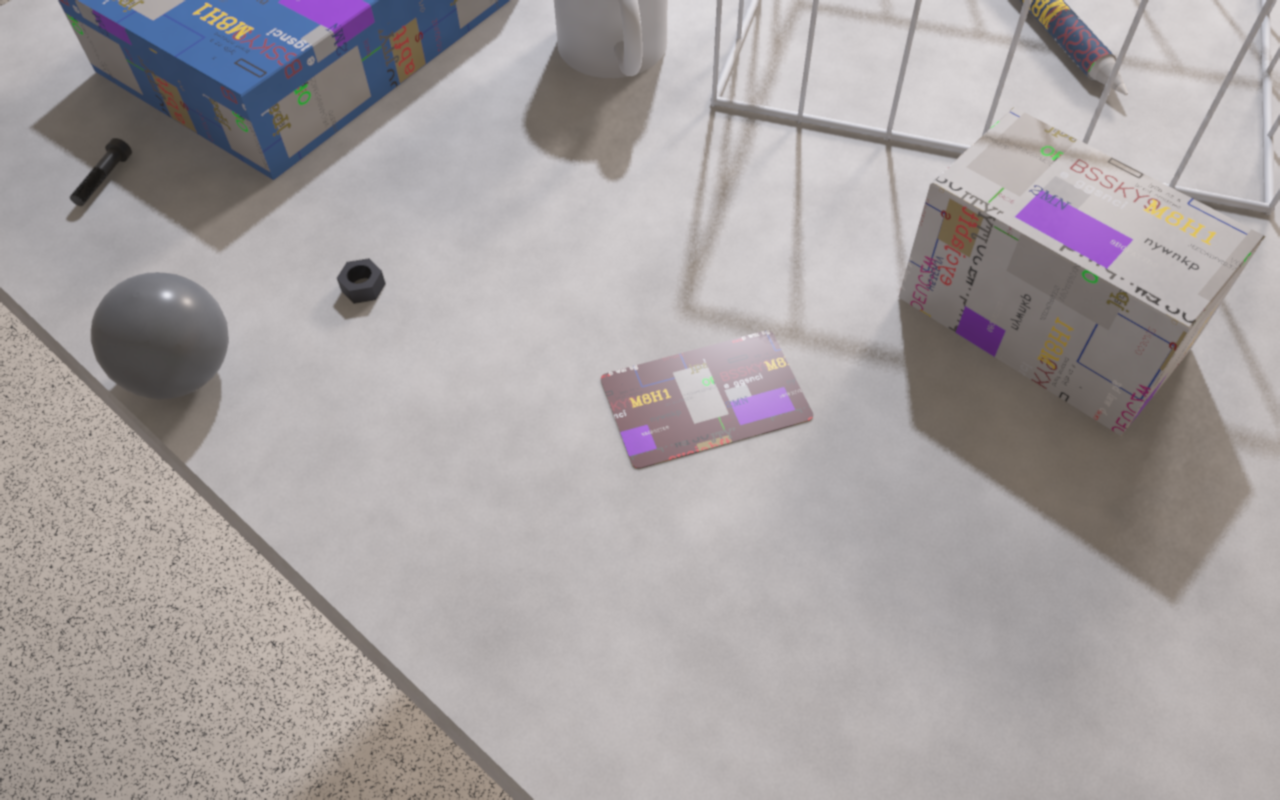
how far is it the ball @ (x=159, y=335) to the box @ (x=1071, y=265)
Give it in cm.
38

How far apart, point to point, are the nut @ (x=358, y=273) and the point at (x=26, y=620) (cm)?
117

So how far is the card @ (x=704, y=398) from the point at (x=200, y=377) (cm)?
22

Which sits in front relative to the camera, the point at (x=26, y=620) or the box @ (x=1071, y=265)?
box @ (x=1071, y=265)

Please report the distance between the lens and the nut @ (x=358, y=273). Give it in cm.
54

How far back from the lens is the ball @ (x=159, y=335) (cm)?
46

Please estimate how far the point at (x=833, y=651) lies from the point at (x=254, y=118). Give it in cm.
38

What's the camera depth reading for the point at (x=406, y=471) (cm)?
48

